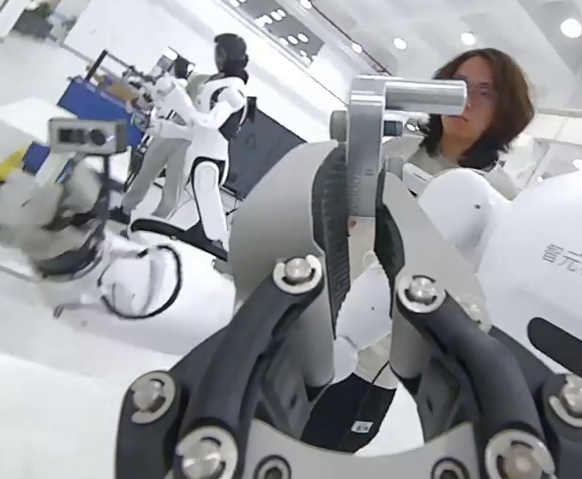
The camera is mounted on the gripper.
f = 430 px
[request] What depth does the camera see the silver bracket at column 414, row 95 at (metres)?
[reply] 0.127 metres
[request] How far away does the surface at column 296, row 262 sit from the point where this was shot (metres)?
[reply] 0.093 metres
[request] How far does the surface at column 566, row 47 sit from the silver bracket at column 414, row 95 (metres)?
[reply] 6.416 metres
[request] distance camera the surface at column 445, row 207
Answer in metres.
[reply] 0.476 metres
